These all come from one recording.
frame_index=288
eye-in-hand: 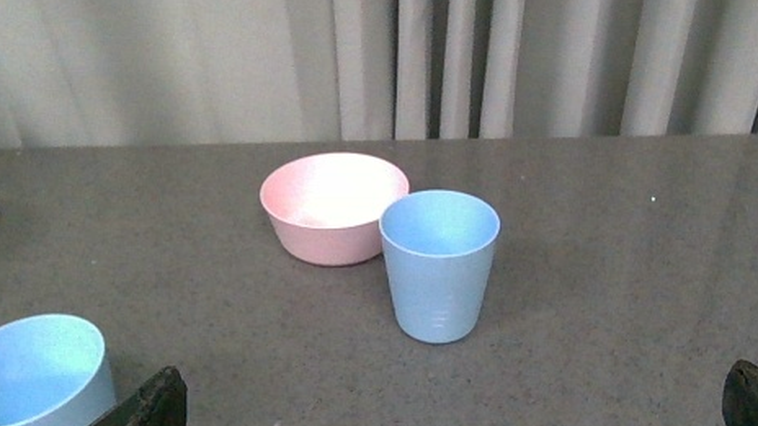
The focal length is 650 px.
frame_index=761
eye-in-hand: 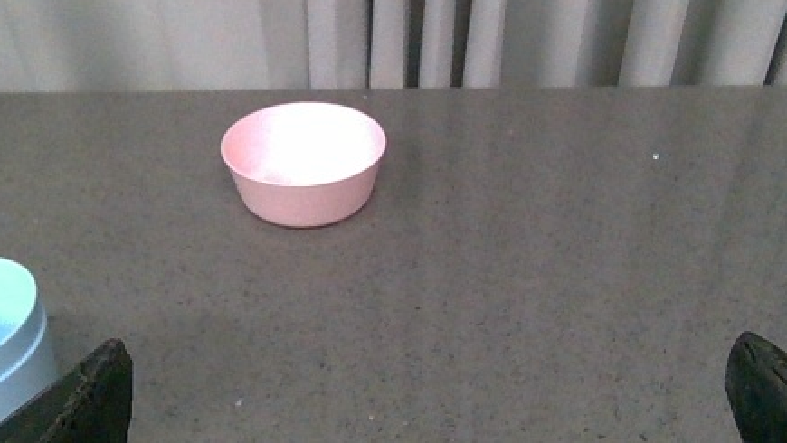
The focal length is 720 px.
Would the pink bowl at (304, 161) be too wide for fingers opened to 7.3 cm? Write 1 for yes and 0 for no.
1
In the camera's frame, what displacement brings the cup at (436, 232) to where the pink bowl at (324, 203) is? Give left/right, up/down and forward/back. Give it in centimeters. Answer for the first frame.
9.2 cm left, 2.7 cm up, 12.0 cm forward
